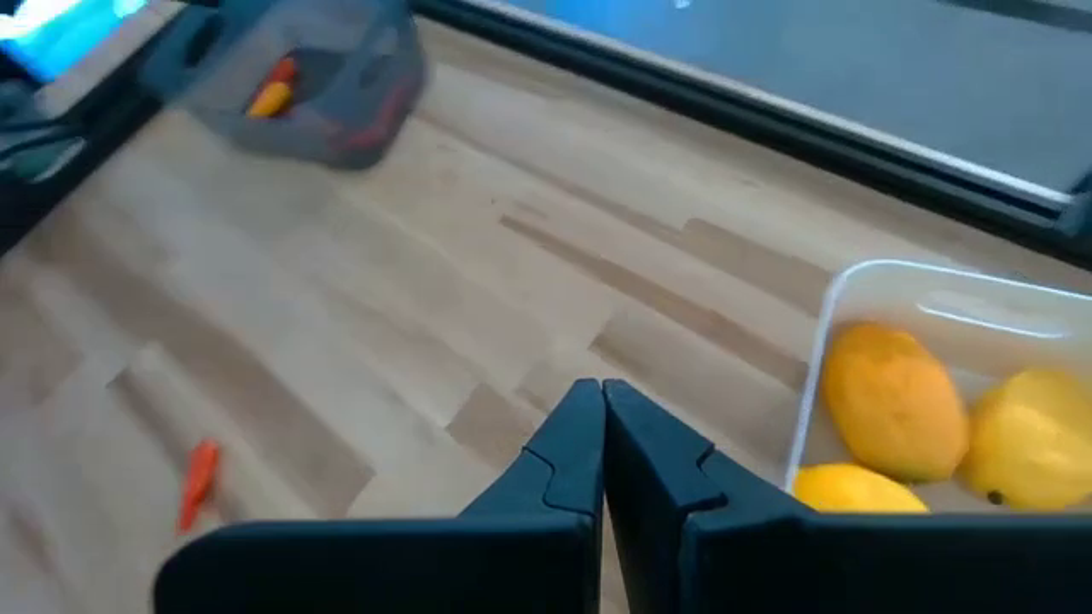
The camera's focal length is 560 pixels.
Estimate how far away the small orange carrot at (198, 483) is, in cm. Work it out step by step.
Real span: about 5.6 cm
Opposite edges: (189, 529), (208, 439)
Span in the image = sqrt((208 - 189)^2 + (529 - 439)^2) = 92 px
Depth = focal length * real span / span in the image = 560 * 5.6 / 92 = 34.1 cm
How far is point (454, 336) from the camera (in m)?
0.367
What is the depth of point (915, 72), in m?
1.282
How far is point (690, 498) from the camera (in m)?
0.063
